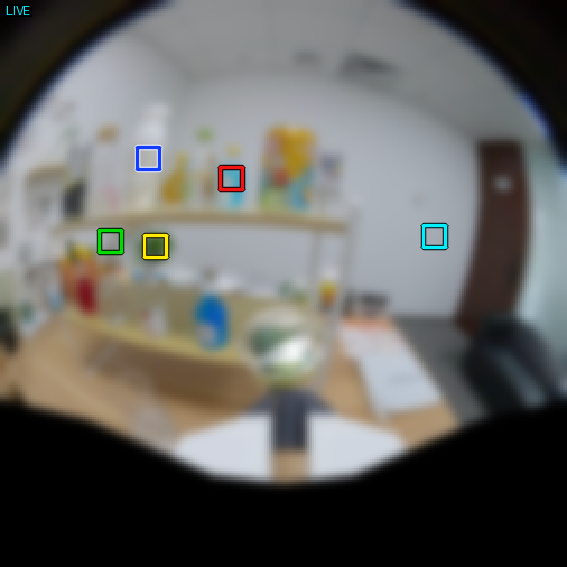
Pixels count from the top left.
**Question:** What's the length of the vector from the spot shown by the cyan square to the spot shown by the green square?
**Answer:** Around 103.1 inches.

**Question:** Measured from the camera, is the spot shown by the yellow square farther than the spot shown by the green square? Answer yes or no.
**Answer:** Yes.

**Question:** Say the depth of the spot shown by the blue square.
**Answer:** Around 7.4 inches.

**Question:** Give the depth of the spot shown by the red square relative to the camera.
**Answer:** Around 11.3 inches.

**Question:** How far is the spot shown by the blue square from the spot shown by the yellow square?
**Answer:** Around 53.9 inches.

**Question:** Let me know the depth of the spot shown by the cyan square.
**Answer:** Around 77.3 inches.

